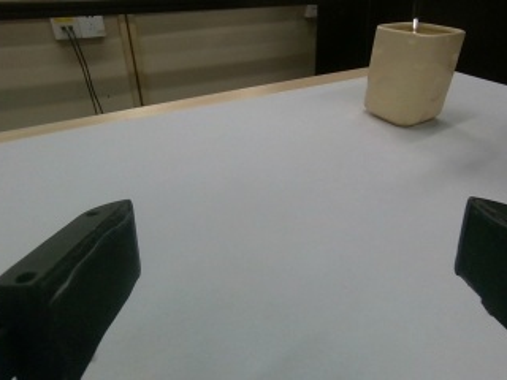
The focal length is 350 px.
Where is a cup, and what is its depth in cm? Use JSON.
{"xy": [415, 56], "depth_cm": 38.0}
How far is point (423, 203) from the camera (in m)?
0.30
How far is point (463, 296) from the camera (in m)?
0.22
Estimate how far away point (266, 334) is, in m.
0.19
